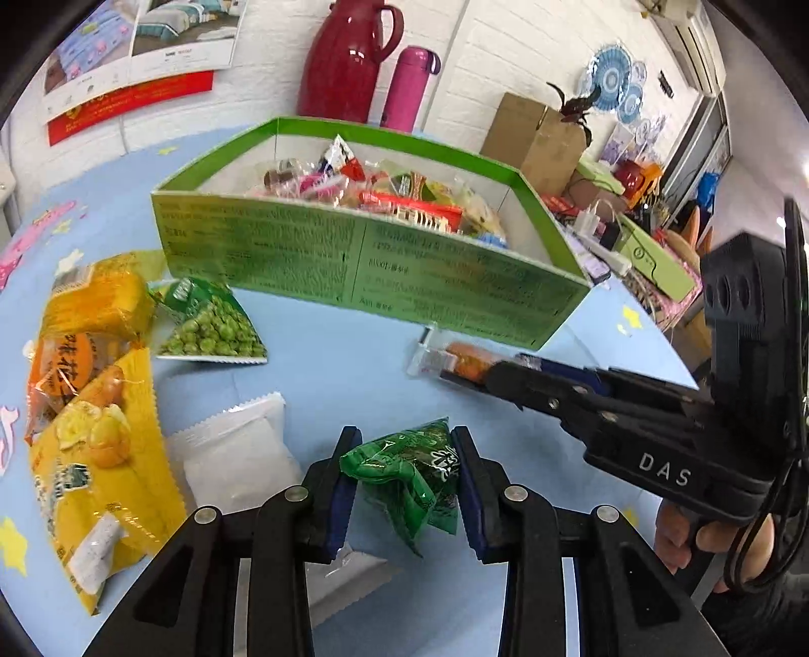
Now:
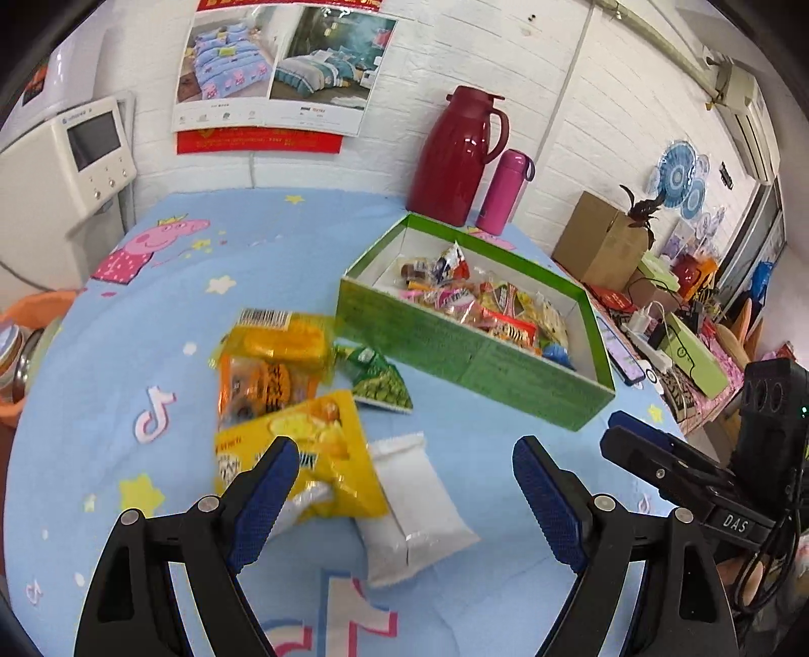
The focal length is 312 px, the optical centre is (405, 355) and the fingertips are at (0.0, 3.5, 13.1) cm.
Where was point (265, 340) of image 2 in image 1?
[67, 308]
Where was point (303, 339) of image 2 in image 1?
[106, 291]
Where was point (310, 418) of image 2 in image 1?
[87, 405]
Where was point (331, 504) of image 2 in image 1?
[137, 541]
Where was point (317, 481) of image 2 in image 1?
[102, 511]
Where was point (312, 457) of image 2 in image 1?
[84, 471]
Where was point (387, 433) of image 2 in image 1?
[225, 404]
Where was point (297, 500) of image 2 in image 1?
[91, 542]
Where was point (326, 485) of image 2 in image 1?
[113, 517]
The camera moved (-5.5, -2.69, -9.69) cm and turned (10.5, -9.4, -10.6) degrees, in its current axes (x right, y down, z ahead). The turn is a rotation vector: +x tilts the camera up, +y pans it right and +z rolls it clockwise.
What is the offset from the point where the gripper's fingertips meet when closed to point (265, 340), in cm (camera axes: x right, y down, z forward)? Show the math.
In image 1: (67, 308)
Lens distortion: too large to triangulate
Depth ≈ 22.5 cm
Right of the camera ≈ -10.9 cm
Down from the camera ≈ -1.2 cm
From the fingertips = (right, down, depth) - fingertips = (-10.9, -1.2, 22.5) - (0.0, 3.5, 13.1) = (-10.9, -4.7, 9.4) cm
Between the fingers? no
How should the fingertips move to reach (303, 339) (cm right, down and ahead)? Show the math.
In image 1: (106, 291)
Lens distortion: too large to triangulate
Depth ≈ 23.5 cm
Right of the camera ≈ -8.0 cm
Down from the camera ≈ -1.3 cm
From the fingertips = (right, down, depth) - fingertips = (-8.0, -1.3, 23.5) - (0.0, 3.5, 13.1) = (-8.0, -4.8, 10.4) cm
Between the fingers? no
